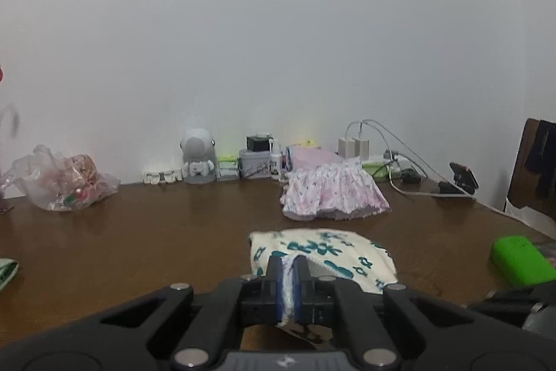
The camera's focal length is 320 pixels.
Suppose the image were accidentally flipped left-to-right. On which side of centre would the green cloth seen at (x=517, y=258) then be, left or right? left
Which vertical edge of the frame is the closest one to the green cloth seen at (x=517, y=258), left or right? right
